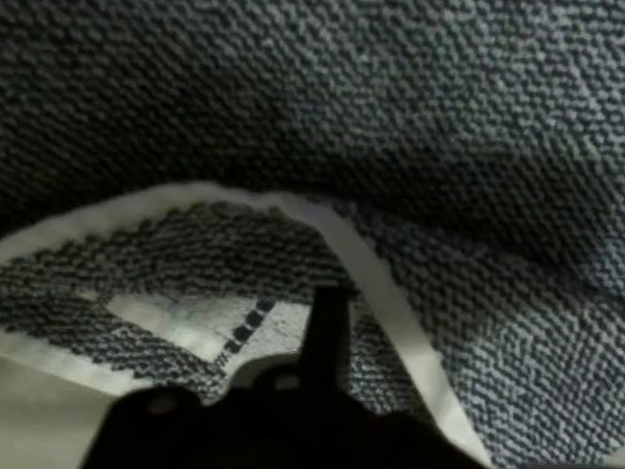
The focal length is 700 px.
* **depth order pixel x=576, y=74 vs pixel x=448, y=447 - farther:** Pixel x=576, y=74
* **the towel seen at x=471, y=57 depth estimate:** 166 millimetres
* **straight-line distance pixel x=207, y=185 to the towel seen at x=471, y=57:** 70 millimetres
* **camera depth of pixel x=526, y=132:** 175 millimetres
